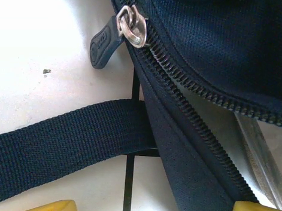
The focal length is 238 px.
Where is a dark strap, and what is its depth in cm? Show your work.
Pixel: (52, 154)
Edges: (39, 122), (59, 178)
Size in pixels = √((59 - 39)² + (178 - 122)²) = 59 px
Physical size ≈ 2.4 cm
Distance = focal length · physical size / size in pixels = 238 · 2.4 / 59 = 9.7 cm
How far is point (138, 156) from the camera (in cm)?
11.7
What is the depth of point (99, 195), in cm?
10.7
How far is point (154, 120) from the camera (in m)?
0.099
